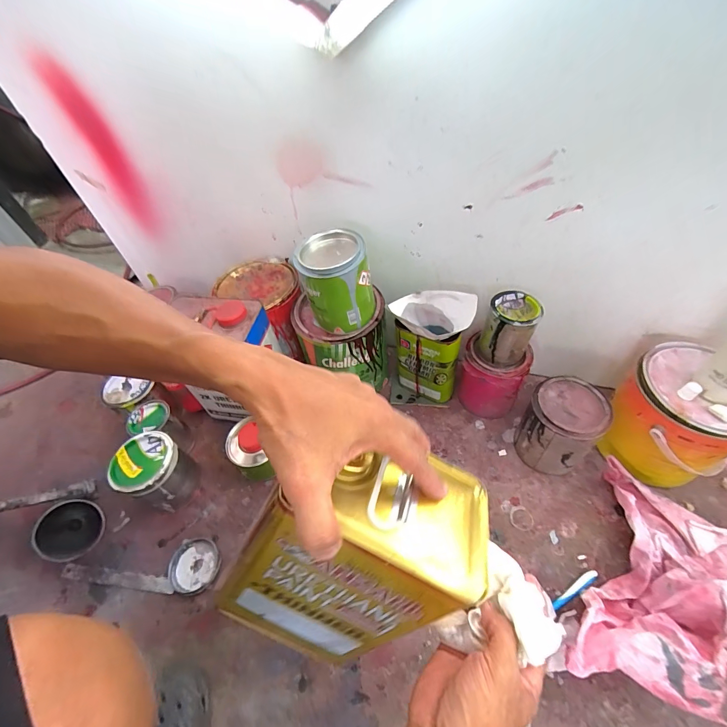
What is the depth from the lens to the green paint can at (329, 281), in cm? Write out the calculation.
Edges: (325, 231), (344, 334)
Real span across the line of sight ≈ 16.7 cm
Span in the image = √((344 - 325)² + (334 - 231)²) = 105 px
Focal length ≈ 360 px
Distance = focal length · real span / span in the image = 360 · 16.7 / 105 = 57.3 cm
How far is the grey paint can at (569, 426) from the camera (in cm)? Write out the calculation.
Edges: (583, 380), (541, 473)
Real span across the line of sight ≈ 16.5 cm
Span in the image = √((583 - 541)² + (473 - 380)²) = 102 px
Distance = focal length · real span / span in the image = 360 · 16.5 / 102 = 58.2 cm
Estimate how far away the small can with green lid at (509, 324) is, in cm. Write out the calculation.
Edges: (523, 291), (493, 367)
Real span across the line of sight ≈ 13.0 cm
Span in the image = √((523 - 493)² + (367 - 291)²) = 82 px
Distance = focal length · real span / span in the image = 360 · 13.0 / 82 = 57.1 cm
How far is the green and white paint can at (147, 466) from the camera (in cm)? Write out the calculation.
Edges: (114, 453), (198, 485)
Real span across the line of sight ≈ 15.5 cm
Span in the image = √((198 - 114)² + (485 - 453)²) = 90 px
Distance = focal length · real span / span in the image = 360 · 15.5 / 90 = 62.0 cm
